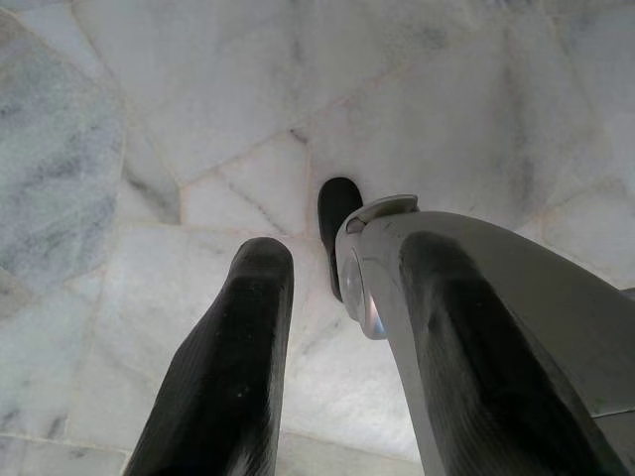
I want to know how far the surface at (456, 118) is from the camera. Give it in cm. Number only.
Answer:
61.1
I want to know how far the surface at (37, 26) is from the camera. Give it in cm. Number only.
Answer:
58.5
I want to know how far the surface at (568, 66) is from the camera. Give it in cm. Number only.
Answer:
59.8
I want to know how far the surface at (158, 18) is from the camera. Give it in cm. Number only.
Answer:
58.7
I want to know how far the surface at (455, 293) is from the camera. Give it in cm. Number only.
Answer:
7.2
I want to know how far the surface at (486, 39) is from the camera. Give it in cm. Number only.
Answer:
59.4
